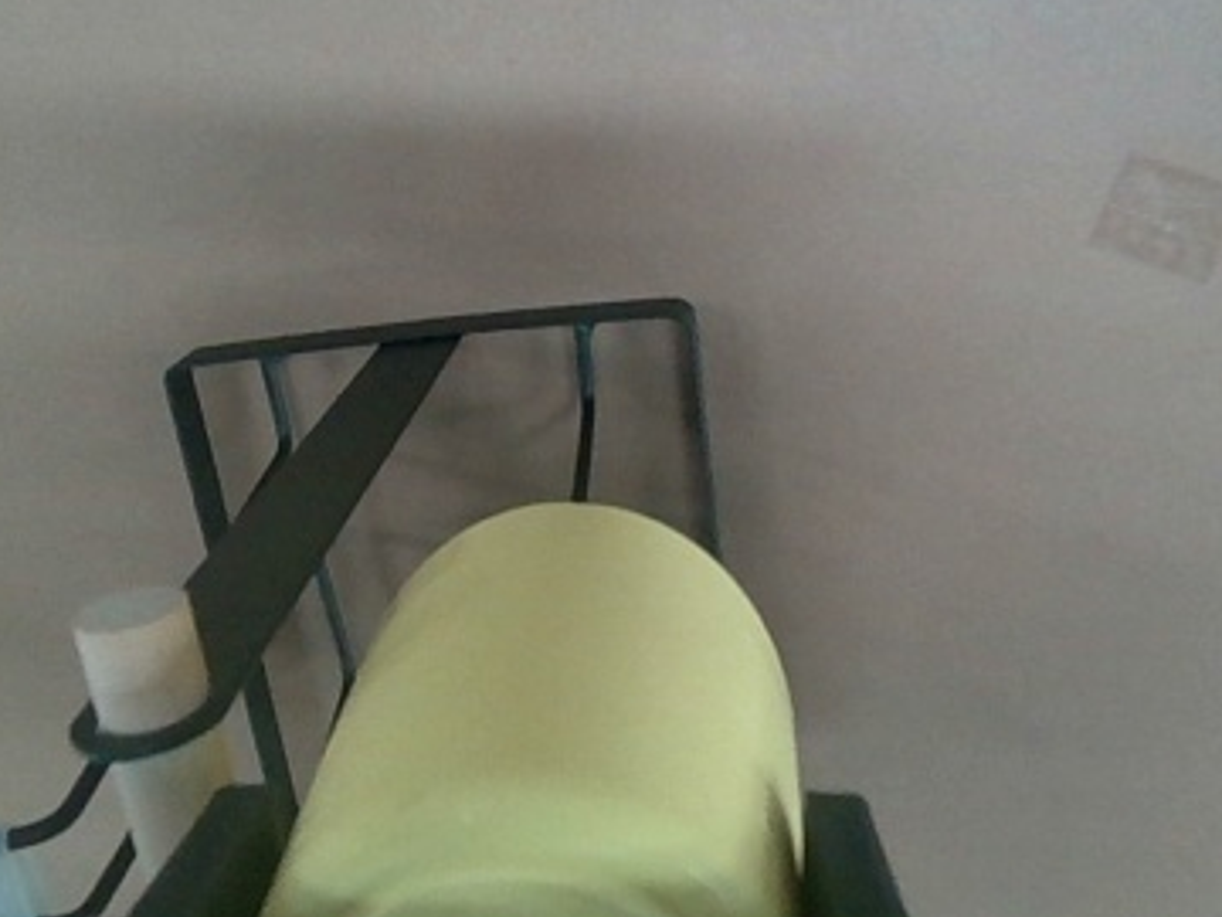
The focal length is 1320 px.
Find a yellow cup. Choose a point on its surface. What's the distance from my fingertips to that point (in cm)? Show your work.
Where the fingertips would meet: pixel (549, 854), depth ~ 16.4 cm
Yellow cup: pixel (538, 860), depth ~ 12.3 cm
Forward = object depth - fingertip depth = 12.3 - 16.4 = -4.1 cm
Right of the fingertips ~ 0.2 cm
Down from the fingertips ~ -1.4 cm
Straight-line distance = sqrt(forward**2 + right**2 + down**2) = sqrt((-4.1)**2 + 0.2**2 + (-1.4)**2) = 4.3 cm
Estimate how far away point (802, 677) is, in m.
0.349
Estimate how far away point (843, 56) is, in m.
0.300
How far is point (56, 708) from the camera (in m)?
0.370
